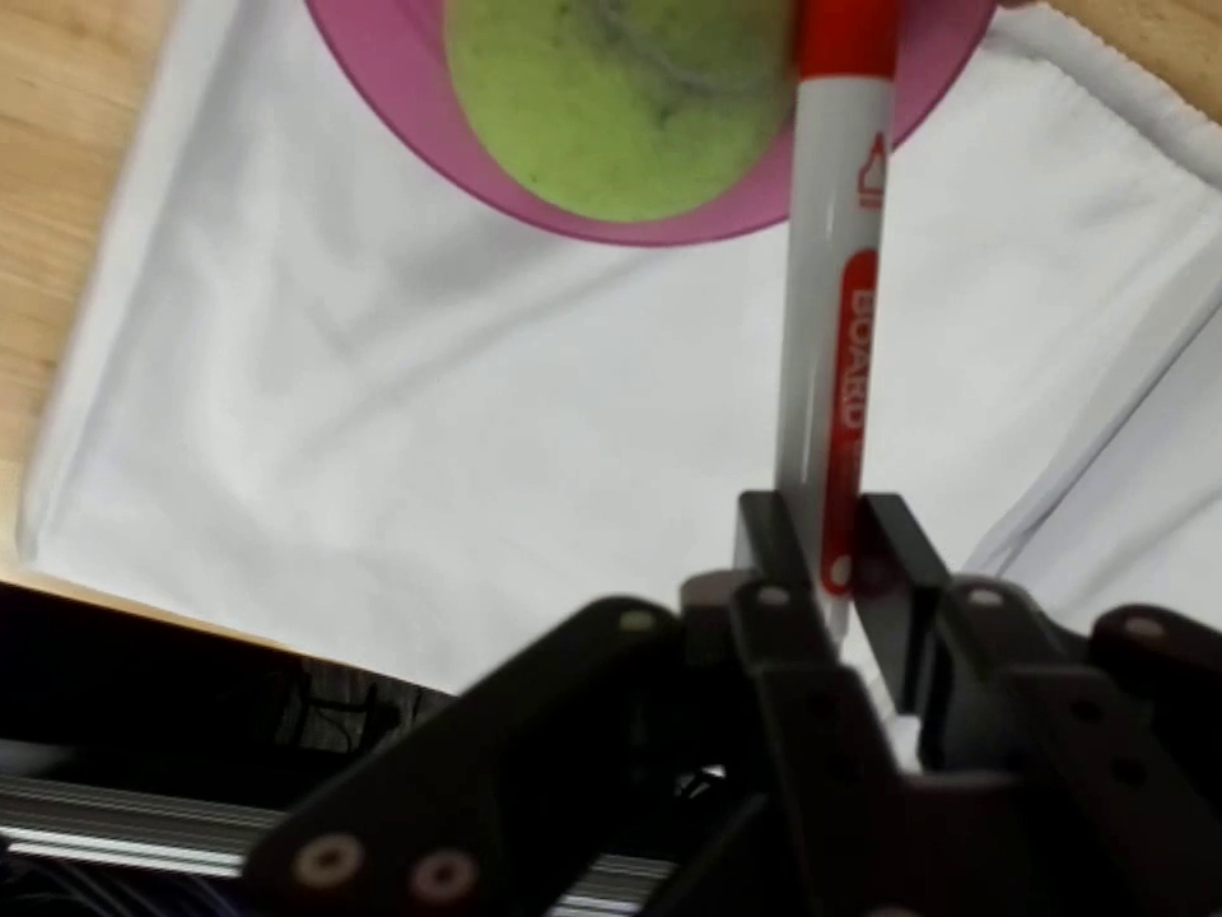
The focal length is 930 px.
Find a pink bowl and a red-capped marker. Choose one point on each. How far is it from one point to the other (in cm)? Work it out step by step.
Pink bowl: pixel (391, 65), depth: about 16.9 cm
Red-capped marker: pixel (834, 256), depth: about 15.1 cm
Difference across the image: about 8.6 cm
Depth difference = 16.9 - 15.1 = 1.8 cm
Distance = sqrt(difference across the image^2 + depth difference^2) = sqrt(8.6^2 + 1.8^2) = 8.8 cm
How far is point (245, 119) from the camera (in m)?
0.217
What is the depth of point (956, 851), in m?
0.083
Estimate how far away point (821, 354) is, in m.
0.156
